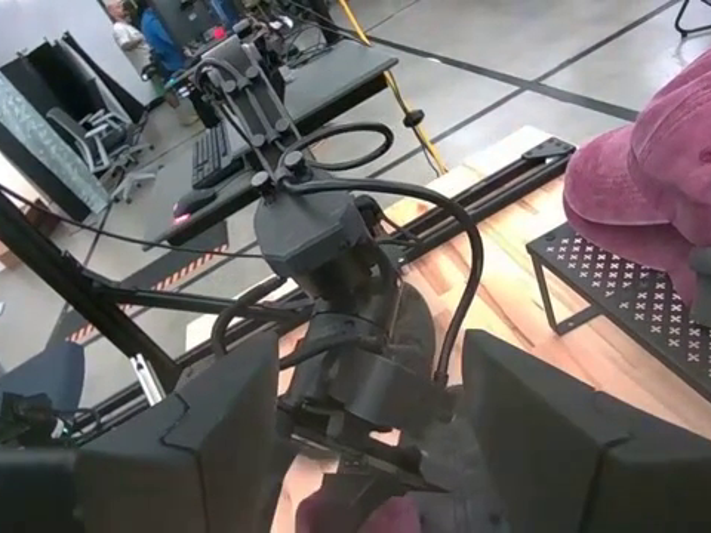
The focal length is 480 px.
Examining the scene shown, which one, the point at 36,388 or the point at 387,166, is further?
the point at 387,166

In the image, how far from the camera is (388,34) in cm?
507.4

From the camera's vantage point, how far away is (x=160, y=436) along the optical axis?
59 mm

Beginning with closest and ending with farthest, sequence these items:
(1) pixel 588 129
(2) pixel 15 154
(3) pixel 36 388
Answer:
(3) pixel 36 388 → (1) pixel 588 129 → (2) pixel 15 154

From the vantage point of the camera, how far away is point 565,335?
1.819 ft

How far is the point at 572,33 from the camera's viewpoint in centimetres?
316.2

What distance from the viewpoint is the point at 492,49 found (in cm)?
354.9

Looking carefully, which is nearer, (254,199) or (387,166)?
(254,199)

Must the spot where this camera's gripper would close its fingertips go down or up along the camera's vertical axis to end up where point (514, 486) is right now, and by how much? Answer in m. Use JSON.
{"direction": "down", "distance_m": 0.020}

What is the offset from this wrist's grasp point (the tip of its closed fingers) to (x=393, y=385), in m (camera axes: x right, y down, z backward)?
(0.015, 0.044, -0.147)

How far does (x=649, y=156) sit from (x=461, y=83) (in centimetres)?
331.5

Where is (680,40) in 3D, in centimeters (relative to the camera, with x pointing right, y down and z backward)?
(165.5, -115.2, -252.7)

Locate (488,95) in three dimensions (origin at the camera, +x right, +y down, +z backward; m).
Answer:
(0.823, -1.067, -3.043)

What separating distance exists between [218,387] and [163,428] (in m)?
0.01

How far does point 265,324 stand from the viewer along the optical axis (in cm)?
78.2

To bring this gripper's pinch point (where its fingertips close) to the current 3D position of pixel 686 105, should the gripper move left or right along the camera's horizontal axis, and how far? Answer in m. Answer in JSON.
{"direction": "right", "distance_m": 0.206}

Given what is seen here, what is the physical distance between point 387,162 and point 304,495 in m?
2.65

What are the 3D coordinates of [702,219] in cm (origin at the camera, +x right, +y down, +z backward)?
(22.3, -3.0, -31.9)

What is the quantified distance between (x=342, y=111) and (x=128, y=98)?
5.13 m

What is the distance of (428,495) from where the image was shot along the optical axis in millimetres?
403

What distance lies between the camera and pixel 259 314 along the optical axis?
2.436 feet

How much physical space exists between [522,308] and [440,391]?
0.38 m

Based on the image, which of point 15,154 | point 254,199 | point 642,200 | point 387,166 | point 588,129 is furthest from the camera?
point 15,154

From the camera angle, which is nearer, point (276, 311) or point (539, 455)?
point (539, 455)

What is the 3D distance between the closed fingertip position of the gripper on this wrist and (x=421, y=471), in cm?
21.8

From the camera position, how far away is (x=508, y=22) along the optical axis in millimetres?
3810

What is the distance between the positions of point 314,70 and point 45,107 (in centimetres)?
489.7
